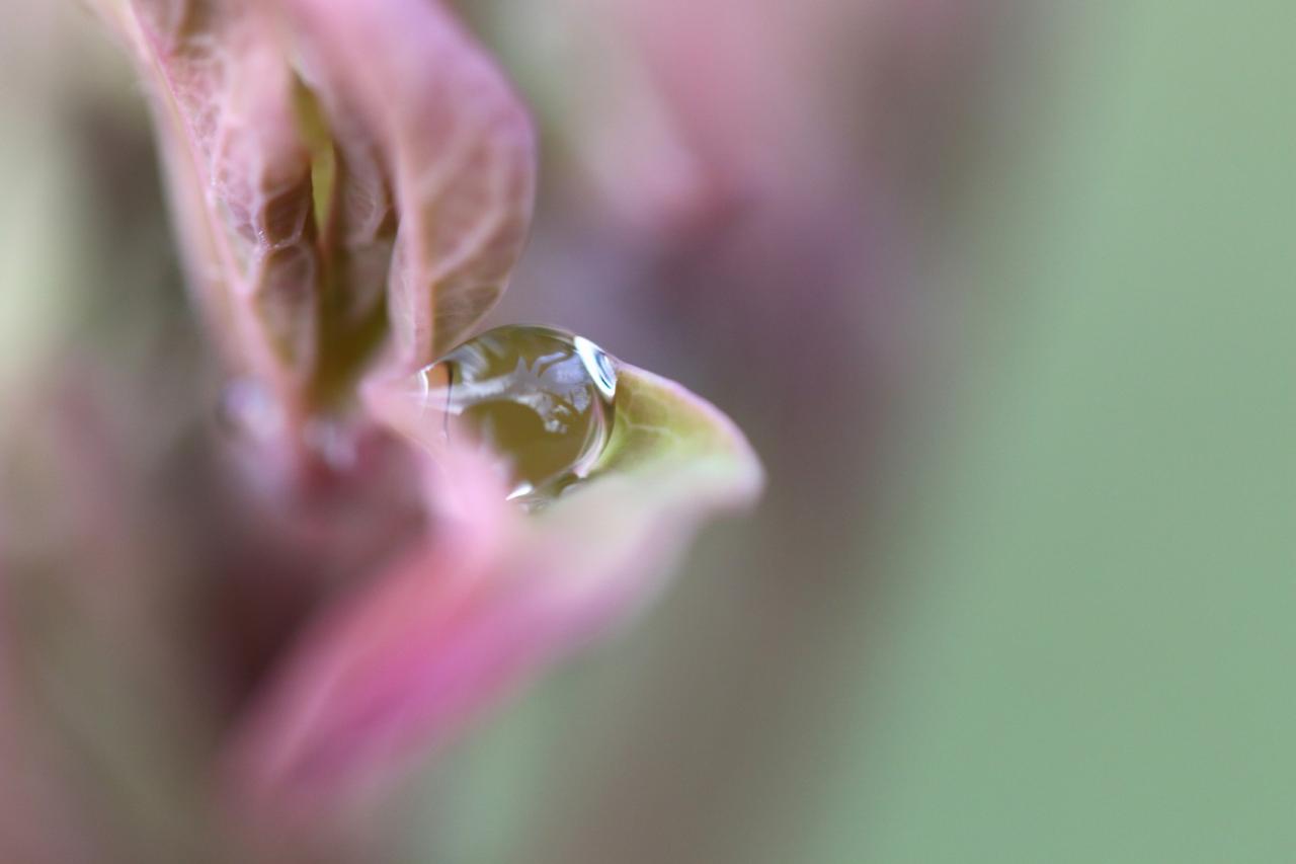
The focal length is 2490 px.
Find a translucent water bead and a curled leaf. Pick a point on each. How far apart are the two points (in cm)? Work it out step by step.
Translucent water bead: pixel (528, 401), depth ≈ 4.6 cm
Curled leaf: pixel (495, 593), depth ≈ 5.2 cm
Gap across the image ≈ 0.4 cm
Depth gap = 5.2 - 4.6 = 0.6 cm
Total distance = sqrt(gap across the image^2 + depth gap^2) = sqrt(0.4^2 + 0.6^2) = 0.7 cm
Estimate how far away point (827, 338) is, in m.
0.065
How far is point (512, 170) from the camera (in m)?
0.045
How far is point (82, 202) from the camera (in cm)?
6.0
